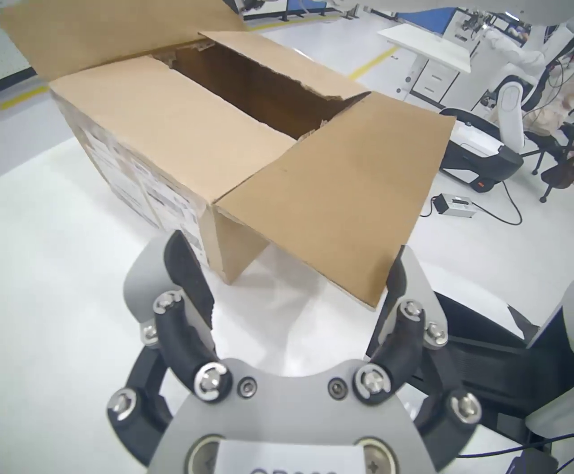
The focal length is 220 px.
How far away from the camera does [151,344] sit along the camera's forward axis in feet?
0.238

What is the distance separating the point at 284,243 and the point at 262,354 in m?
0.180

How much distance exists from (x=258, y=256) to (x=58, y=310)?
0.239 meters

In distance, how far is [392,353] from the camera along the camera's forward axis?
68mm

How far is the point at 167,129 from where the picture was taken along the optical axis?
17.6 cm

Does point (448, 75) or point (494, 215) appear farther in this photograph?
point (448, 75)

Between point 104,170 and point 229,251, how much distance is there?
0.204m

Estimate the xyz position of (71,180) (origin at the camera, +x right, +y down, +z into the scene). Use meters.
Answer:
(-0.342, -0.087, 0.310)

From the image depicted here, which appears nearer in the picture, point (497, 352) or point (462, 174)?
point (497, 352)

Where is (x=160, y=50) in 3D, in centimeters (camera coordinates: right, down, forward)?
(-16.7, -23.5, 25.2)

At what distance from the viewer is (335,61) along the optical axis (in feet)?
8.433

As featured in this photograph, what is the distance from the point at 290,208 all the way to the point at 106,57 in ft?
0.929

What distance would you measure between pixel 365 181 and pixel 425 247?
1314mm

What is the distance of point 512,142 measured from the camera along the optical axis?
1341 millimetres

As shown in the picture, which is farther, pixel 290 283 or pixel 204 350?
pixel 290 283

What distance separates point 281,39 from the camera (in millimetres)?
2639

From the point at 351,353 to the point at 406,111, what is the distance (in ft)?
0.998

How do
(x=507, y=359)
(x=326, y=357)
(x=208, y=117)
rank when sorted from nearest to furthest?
(x=208, y=117) → (x=326, y=357) → (x=507, y=359)

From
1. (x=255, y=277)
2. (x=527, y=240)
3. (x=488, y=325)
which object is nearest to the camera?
(x=255, y=277)

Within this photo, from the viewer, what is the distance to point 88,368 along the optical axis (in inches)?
8.06

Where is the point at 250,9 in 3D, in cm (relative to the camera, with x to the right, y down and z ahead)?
(-7.3, -38.3, 33.6)

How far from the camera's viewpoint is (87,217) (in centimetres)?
28.7

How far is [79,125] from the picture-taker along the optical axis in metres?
0.196
